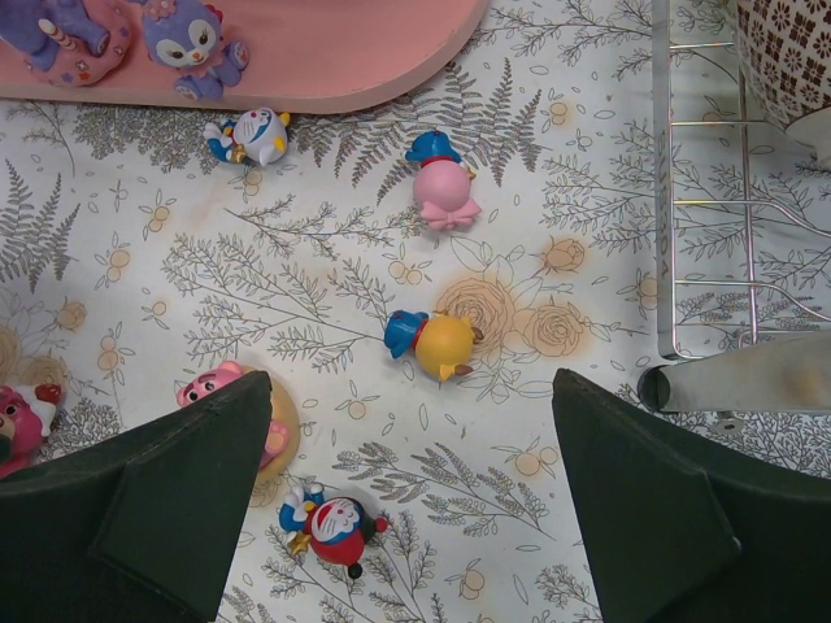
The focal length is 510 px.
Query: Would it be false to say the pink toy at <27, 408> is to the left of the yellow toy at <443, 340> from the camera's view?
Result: no
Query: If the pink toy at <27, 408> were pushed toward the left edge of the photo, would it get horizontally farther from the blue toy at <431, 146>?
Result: yes
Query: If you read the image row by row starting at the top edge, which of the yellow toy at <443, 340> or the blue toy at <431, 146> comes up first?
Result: the blue toy
